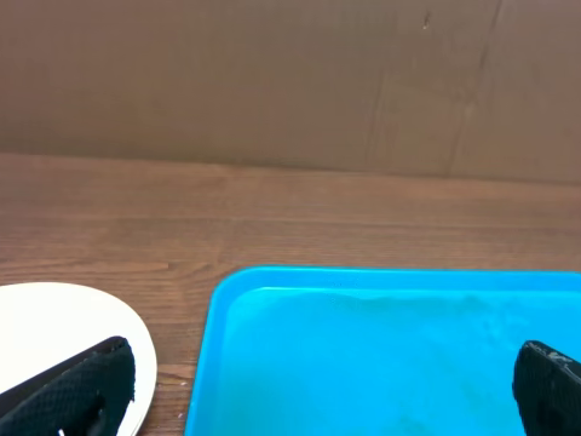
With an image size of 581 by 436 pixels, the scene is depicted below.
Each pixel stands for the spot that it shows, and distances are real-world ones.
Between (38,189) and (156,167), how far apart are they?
5.77 inches

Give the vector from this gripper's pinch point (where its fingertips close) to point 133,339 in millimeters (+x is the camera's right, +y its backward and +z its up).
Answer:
(-116, -188, -51)

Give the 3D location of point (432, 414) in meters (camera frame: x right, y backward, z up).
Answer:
(0.098, -0.261, -0.135)

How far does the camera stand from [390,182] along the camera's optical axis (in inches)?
23.82

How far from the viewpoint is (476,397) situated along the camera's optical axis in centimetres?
27.3

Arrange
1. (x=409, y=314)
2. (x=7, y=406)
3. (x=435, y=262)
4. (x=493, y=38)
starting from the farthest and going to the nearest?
(x=493, y=38), (x=435, y=262), (x=409, y=314), (x=7, y=406)

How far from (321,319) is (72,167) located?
435 millimetres

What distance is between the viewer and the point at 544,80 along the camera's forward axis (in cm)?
55.6

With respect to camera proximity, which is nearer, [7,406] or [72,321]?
[7,406]

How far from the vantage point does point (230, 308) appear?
341mm

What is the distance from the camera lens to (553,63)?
1.782ft

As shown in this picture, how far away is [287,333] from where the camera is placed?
1.052 feet

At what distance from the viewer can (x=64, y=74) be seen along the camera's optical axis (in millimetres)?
564

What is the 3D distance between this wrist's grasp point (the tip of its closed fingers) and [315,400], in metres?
0.20

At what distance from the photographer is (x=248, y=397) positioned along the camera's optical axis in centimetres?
26.9

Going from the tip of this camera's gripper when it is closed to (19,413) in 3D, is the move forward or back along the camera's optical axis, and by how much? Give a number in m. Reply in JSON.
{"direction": "back", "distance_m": 0.030}

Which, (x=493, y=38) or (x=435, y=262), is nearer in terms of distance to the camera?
(x=435, y=262)

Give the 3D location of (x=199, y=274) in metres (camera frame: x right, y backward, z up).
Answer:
(-0.086, -0.385, -0.054)

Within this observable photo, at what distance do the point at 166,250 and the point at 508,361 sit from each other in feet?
1.10

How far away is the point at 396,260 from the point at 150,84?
414mm

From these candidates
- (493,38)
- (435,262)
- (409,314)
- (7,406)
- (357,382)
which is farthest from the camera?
(493,38)

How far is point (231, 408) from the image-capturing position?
262 mm

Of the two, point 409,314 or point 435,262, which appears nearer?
point 409,314

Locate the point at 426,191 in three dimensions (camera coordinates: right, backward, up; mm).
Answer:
(208, -583, 40)

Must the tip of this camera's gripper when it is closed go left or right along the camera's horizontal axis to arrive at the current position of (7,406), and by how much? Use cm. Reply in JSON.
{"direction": "left", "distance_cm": 5.2}

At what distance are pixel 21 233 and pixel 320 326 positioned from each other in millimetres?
326

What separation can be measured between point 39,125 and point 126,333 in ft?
1.50
